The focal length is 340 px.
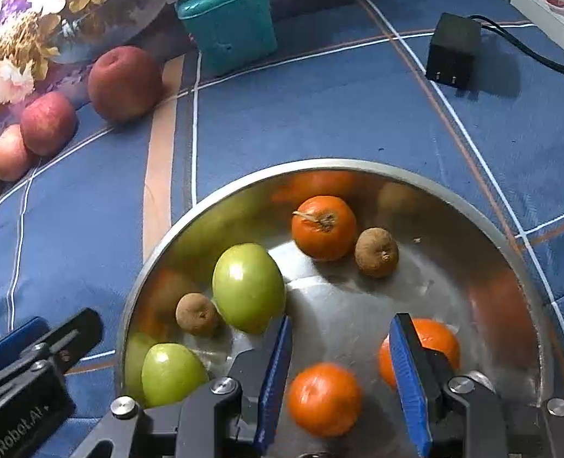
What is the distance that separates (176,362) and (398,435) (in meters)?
0.124

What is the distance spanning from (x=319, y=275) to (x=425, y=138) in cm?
12.3

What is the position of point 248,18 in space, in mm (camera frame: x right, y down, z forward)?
(-37, -186, 254)

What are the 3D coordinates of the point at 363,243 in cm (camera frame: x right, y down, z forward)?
(4.3, 0.8, 17.2)

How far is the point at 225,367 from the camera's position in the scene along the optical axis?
7.18 inches

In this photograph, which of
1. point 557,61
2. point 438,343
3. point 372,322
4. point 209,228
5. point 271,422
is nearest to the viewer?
point 271,422

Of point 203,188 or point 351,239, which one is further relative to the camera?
point 203,188

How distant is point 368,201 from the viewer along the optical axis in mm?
187

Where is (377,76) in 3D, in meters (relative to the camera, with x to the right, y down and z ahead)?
(0.076, -0.130, 0.253)

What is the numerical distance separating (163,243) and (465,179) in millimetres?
196

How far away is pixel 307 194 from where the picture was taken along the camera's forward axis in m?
0.196

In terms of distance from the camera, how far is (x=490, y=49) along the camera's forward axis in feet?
0.800

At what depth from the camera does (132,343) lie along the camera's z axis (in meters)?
0.175

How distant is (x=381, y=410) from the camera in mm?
154

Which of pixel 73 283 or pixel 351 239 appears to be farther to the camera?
pixel 73 283

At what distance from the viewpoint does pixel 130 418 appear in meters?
0.064

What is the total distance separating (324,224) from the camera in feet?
0.569

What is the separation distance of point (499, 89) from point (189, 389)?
313 millimetres

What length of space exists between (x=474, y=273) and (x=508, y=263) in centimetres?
2.2

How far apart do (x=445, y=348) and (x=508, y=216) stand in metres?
0.106

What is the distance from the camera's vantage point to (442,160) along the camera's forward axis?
20.5cm

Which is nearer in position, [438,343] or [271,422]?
[271,422]

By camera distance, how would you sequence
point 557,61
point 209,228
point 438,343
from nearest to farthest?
point 438,343 → point 209,228 → point 557,61
